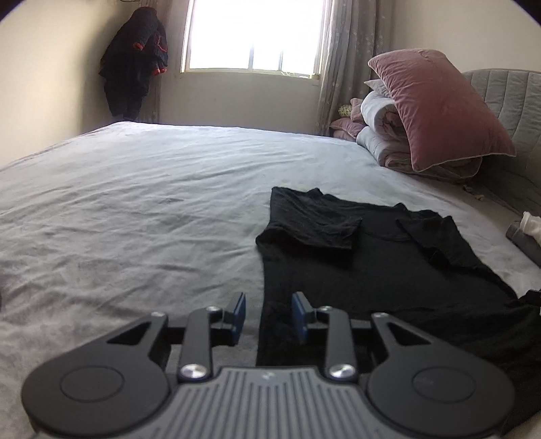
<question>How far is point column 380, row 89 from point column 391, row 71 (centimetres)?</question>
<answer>23.0</answer>
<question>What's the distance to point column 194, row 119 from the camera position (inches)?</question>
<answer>86.7</answer>
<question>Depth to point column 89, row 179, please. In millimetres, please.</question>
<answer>425</answer>
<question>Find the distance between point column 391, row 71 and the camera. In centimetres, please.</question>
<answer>74.9</answer>
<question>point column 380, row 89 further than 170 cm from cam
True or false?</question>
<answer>False</answer>
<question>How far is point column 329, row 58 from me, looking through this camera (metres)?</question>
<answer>1.763</answer>
